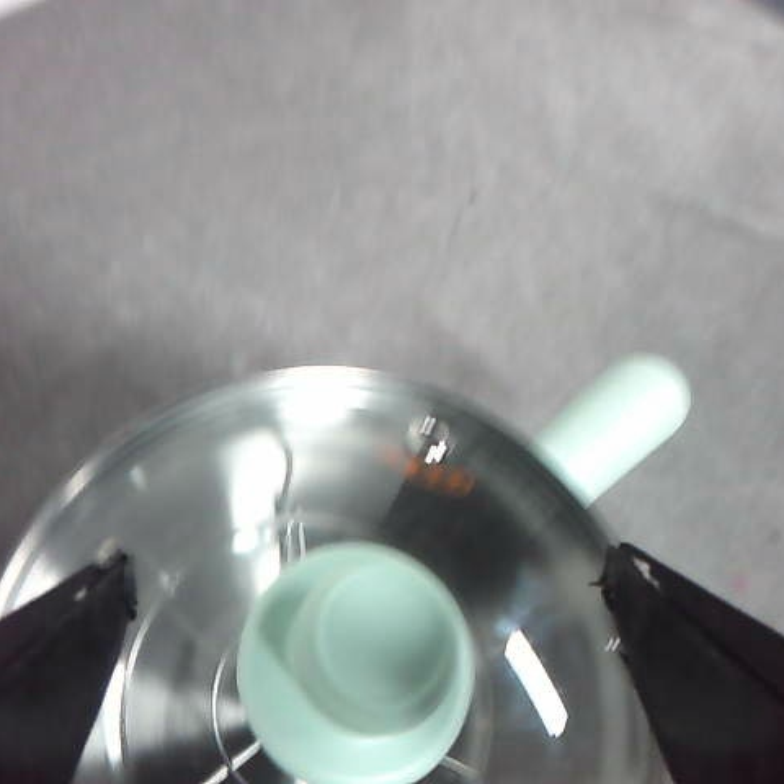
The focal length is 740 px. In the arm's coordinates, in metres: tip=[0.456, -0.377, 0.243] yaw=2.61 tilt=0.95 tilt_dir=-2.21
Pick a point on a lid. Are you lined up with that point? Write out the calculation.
Lid: pixel (288, 464)
Spot straight below the gripper: (362, 608)
Offset right in the image ≈ -0.015 m
Offset up in the image ≈ 0.056 m
Image right, in the arm's axes = (cos(yaw), sin(yaw)) = (cos(2.61), sin(2.61)) = (-0.862, 0.507)
Image up, in the arm's axes = (-sin(yaw), cos(yaw)) = (-0.507, -0.862)
Move = offset right × image right + offset up × image up = -0.015 × (-0.862, 0.507) + 0.056 × (-0.507, -0.862) = (-0.015, -0.056) m
Target = tip + move = (0.456, -0.377) + (-0.015, -0.056) = (0.441, -0.433) m
Length of the move = √((-0.015)² + (-0.056)²) = 0.058 m
Lined up (within 0.02 m)? 0.058 ≥ 0.02, so no
